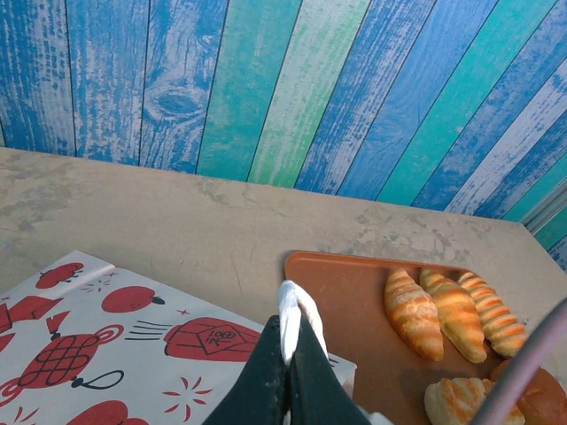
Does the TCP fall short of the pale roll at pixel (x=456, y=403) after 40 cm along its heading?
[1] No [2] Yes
1
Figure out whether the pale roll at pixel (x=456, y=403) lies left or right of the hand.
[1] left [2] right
2
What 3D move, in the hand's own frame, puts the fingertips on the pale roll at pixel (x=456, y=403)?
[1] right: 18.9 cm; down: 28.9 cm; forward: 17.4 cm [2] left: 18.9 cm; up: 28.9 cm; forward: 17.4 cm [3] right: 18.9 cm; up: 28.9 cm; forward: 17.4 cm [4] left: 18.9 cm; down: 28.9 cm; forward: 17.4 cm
1
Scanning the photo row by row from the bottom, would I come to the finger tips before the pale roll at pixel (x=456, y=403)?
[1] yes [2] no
2
